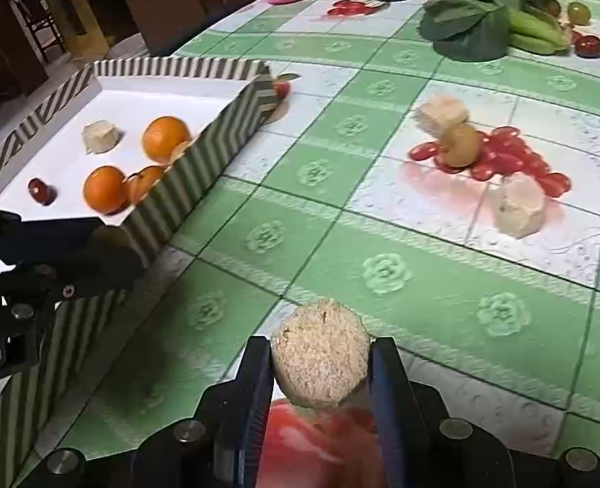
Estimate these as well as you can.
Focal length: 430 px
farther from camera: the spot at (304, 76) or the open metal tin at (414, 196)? I can't spot any open metal tin.
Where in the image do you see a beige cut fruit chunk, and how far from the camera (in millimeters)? (320, 352), 111 millimetres
